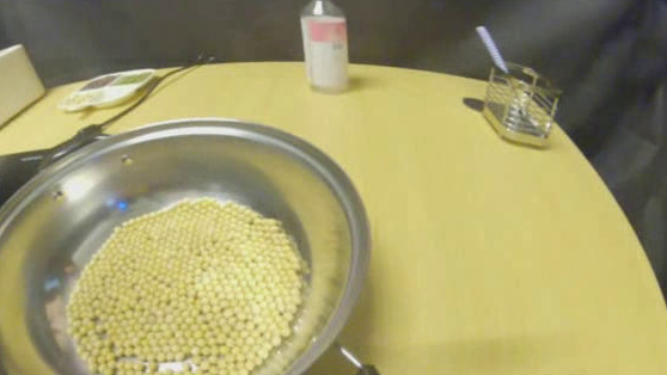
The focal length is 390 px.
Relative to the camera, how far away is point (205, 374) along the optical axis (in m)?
0.19

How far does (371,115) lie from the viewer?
1.670 feet

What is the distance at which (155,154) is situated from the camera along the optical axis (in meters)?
0.29

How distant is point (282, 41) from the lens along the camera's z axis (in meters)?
0.67

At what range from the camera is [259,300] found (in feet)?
0.78

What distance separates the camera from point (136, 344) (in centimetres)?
19.6

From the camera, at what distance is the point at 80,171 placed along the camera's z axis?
26.3 cm

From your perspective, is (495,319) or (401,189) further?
(401,189)

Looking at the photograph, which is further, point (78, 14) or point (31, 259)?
point (78, 14)

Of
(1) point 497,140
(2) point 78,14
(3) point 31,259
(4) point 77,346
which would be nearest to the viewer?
(4) point 77,346

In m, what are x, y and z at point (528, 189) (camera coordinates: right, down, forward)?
(0.225, -0.014, 0.402)

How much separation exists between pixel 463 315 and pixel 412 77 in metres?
0.52

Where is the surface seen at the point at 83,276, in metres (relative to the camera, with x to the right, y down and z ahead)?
(-0.186, 0.069, 0.235)

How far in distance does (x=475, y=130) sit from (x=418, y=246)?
27.3 centimetres

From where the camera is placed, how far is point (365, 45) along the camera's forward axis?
2.215ft

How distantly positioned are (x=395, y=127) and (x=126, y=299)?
38.5 cm

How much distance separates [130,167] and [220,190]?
79 millimetres

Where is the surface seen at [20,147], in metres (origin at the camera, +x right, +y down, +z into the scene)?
(-0.462, -0.108, 0.452)

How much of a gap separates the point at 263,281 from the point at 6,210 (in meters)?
0.20

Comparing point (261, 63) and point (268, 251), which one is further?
point (261, 63)

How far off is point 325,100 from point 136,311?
0.42m

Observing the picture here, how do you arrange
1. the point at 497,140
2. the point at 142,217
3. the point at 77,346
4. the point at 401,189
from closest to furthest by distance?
the point at 77,346 < the point at 142,217 < the point at 401,189 < the point at 497,140

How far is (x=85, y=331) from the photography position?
0.646 feet
